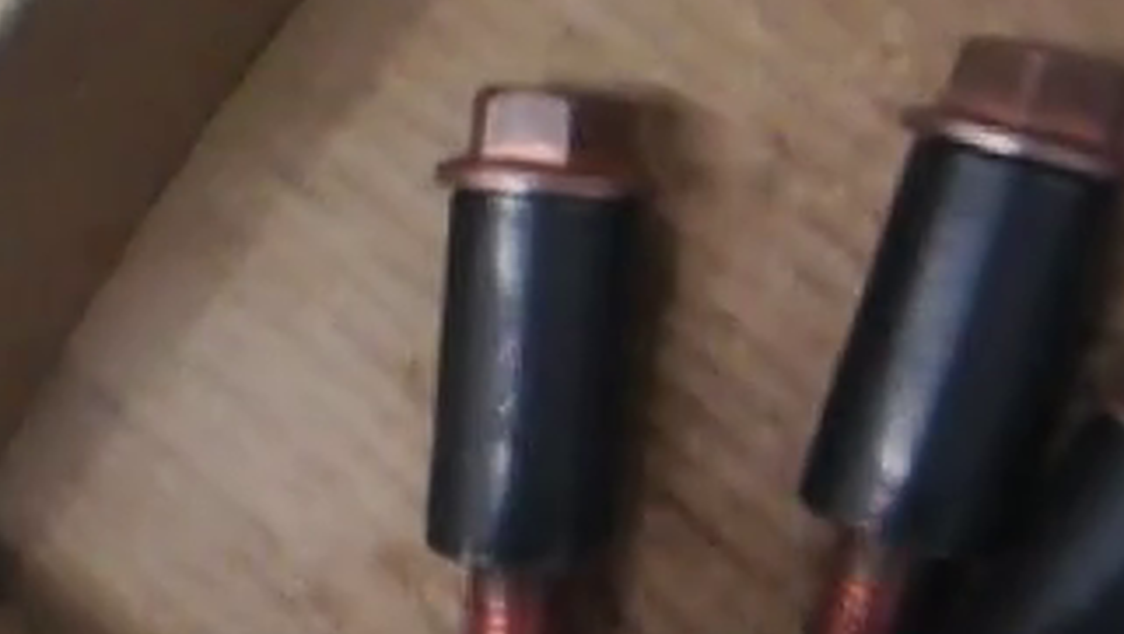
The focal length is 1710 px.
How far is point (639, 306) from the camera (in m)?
0.172
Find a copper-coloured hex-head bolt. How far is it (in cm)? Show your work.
Location: (540, 253)
Endpoints: (433, 480), (615, 486)
Apparent span = √((615 - 433)² + (486 - 480)²) = 182 px
Physical span ≈ 1.7 cm
Depth = focal length × physical span / apparent span = 1710 × 1.7 / 182 = 16.0 cm
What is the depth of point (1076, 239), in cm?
15.0
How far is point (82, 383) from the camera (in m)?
0.187
